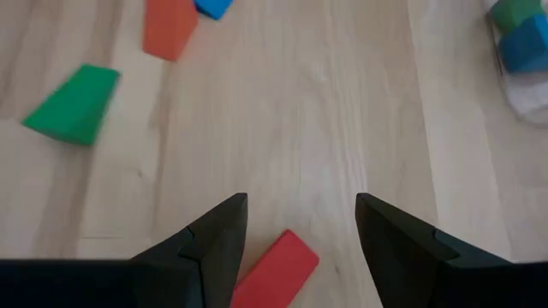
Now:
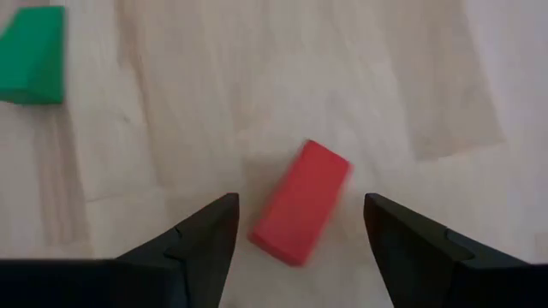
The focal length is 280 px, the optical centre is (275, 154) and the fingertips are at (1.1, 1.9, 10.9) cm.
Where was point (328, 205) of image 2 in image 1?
[295, 291]
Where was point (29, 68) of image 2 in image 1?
[75, 116]
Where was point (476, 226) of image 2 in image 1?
out of view
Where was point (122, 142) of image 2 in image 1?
[131, 192]
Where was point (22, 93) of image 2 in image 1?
[62, 134]
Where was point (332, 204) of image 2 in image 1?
[298, 291]
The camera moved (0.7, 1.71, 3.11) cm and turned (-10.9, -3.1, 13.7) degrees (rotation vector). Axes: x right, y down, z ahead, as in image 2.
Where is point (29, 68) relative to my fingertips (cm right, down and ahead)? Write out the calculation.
Match in image 1: (75, 116)
Lens distortion: small
With the camera's turn undone = (75, 116) rotated by (10.9, 3.1, -13.7) degrees = (82, 110)
Shift in x = 82 - 29 = 53 px
Pixels from centre = 82 - 275 = -193 px
Depth = (focal length · move right - pixels from centre · move ahead) / shift = (280 · 0.7 - (-193) · 3.11) / 53 = (196 - (-600.23)) / 53 = 796.23 / 53 = 15.0 cm
Right of the camera ≈ -13.4 cm
Down from the camera ≈ -4.7 cm
From the fingertips = (right, down, depth) - fingertips = (-13.4, -4.7, 15.0) - (1.1, 1.9, 10.9) = (-14.5, -6.6, 4.1) cm
Between the fingers? no
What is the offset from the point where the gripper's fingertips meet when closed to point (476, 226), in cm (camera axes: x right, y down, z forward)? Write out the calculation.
Match in image 1: out of view, so can't triangulate
Depth by eye ≈ 14.2 cm
Right of the camera = (x - centre x) · depth / focal length = (476 - 275) · 14.2 / 280 = 10.2 cm
Down from the camera = (y - centre y) · depth / focal length = (226 - 154) · 14.2 / 280 = 3.7 cm
From the fingertips = (right, down, depth) - fingertips = (10.2, 3.7, 14.2) - (1.1, 1.9, 10.9) = (9.1, 1.8, 3.3) cm
Between the fingers? no
